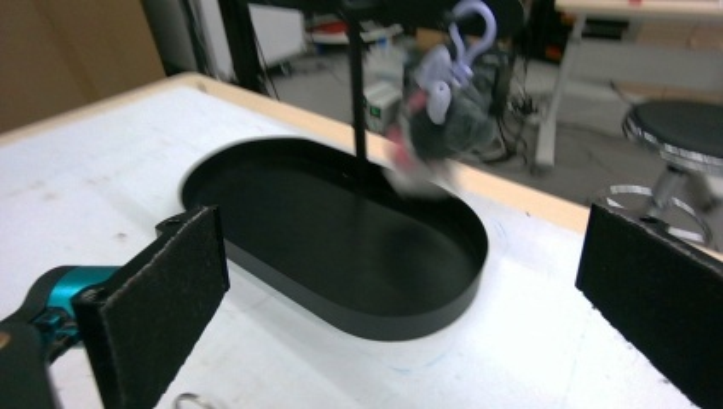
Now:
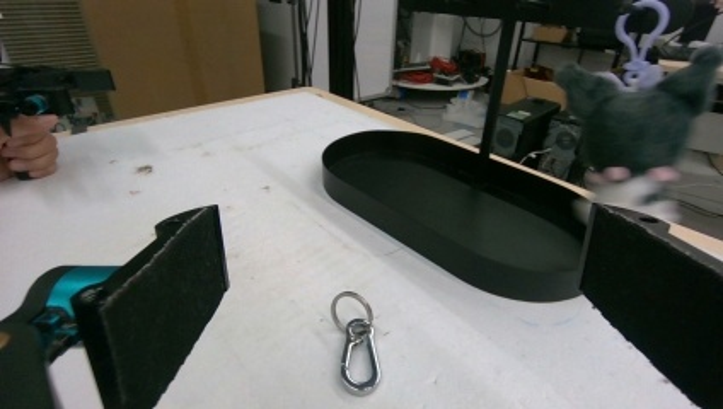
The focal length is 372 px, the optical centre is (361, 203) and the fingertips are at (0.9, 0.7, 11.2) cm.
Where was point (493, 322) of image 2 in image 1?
[363, 378]
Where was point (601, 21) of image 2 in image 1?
[437, 24]
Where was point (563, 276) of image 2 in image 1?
[439, 311]
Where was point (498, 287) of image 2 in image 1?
[370, 331]
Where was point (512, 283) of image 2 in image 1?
[384, 328]
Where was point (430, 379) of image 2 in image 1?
out of view
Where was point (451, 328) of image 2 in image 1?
[317, 395]
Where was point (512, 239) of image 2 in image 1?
[393, 259]
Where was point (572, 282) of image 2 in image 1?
[451, 312]
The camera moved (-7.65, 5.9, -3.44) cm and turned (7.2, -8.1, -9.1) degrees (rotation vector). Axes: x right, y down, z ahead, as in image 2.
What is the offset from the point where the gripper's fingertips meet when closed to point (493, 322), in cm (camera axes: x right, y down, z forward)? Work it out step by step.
Same point in image 1: (363, 378)
Lens distortion: small
Corrected for the turn = (363, 378) rotated by (-7.2, 8.1, 9.1) degrees = (384, 442)
Shift in y = 442 - 322 = 120 px
Pixels from centre = 442 - 203 = 239 px
Depth = (focal length * move down - pixels from centre * move ahead) / shift = (372 * 5.9 - 239 * (-3.44)) / 120 = (2194.8 - (-822.16)) / 120 = 3016.96 / 120 = 25.1 cm
Right of the camera = (x - centre x) * depth / focal length = (493 - 361) * 25.1 / 372 = 8.9 cm
Down from the camera = (y - centre y) * depth / focal length = (322 - 203) * 25.1 / 372 = 8.0 cm
Offset = (right, down, depth) - fingertips = (8.9, 8.0, 25.1) - (0.9, 0.7, 11.2) = (8.0, 7.3, 13.9) cm
Would closing now pinch that exact spot? no
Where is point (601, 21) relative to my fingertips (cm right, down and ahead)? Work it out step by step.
Same point in image 1: (437, 24)
Lens distortion: small
Corrected for the turn = (437, 24) rotated by (-7.2, 8.1, 9.1) degrees = (512, 90)
Shift in x = 512 - 601 = -89 px
Pixels from centre = 512 - 361 = 151 px
Depth = (focal length * move right - pixels from centre * move ahead) / shift = (372 * (-7.65) - 151 * (-3.44)) / (-89) = (-2845.8 - (-519.44)) / (-89) = -2326.36 / (-89) = 26.1 cm
Right of the camera ≈ 17.0 cm
Down from the camera ≈ -13.0 cm
Offset = (right, down, depth) - fingertips = (17.0, -13.0, 26.1) - (0.9, 0.7, 11.2) = (16.1, -13.7, 14.9) cm
Would closing now pinch that exact spot? no
